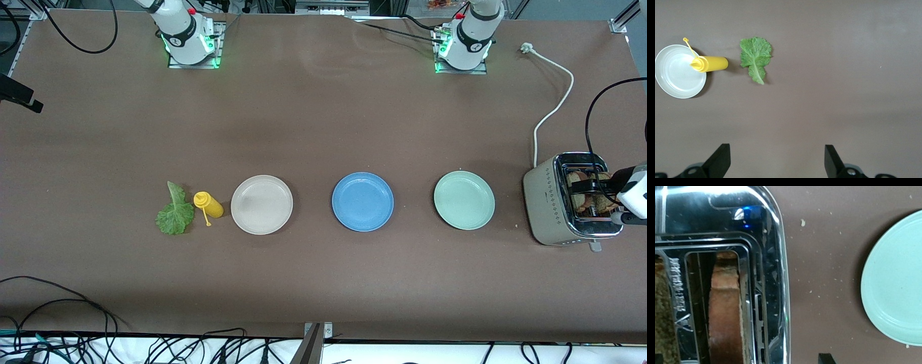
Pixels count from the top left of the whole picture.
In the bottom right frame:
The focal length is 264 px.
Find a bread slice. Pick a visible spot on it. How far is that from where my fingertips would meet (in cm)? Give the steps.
Where the fingertips would meet: at (741, 359), depth ≈ 16.4 cm
Bread slice: at (725, 339), depth ≈ 15.0 cm
Ahead = object depth - fingertip depth = 15.0 - 16.4 = -1.4 cm
Right of the fingertips ≈ -0.9 cm
Down from the fingertips ≈ -1.7 cm
Distance = sqrt(ahead^2 + right^2 + down^2) = sqrt((-1.4)^2 + (-0.9)^2 + (-1.7)^2) = 2.4 cm
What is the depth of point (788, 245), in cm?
36.4
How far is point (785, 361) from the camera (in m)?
0.208
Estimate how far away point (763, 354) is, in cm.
20.1
